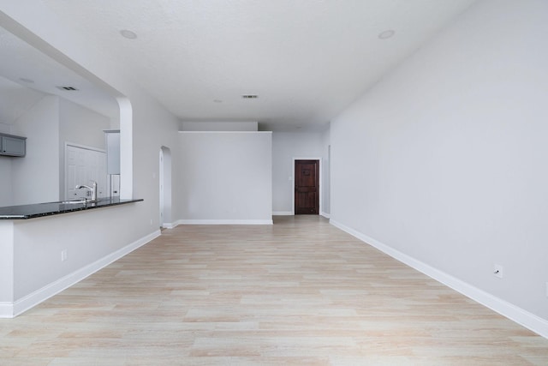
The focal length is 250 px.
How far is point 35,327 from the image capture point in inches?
76.9

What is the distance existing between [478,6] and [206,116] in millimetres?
5577

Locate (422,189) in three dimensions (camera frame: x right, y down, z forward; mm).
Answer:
(1882, 76, 3197)

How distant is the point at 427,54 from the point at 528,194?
200cm

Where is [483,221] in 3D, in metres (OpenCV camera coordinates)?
(1.94, 0.36, 2.34)

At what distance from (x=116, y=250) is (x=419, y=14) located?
4.85m

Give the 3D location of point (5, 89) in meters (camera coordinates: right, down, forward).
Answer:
(-5.00, -1.74, 4.70)

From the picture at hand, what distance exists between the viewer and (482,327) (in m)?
1.97

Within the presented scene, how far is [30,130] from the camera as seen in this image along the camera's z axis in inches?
206

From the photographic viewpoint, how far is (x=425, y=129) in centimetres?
313

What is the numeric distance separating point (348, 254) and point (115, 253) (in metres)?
3.54

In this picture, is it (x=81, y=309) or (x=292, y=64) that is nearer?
(x=81, y=309)

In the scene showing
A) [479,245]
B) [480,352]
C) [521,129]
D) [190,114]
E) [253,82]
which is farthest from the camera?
[190,114]

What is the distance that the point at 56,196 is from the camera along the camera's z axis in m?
5.25

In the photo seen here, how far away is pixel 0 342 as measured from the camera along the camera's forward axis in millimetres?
1771

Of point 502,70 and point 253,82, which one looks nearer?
point 502,70

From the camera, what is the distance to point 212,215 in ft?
23.0

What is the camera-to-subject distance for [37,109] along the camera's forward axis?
5219mm

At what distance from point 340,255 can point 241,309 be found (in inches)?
85.2

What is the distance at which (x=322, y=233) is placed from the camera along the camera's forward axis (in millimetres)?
5707

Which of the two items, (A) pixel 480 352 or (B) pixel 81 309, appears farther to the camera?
(B) pixel 81 309

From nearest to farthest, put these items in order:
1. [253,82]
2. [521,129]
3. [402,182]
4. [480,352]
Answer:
[480,352] → [521,129] → [402,182] → [253,82]

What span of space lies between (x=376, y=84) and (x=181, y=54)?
3195 mm
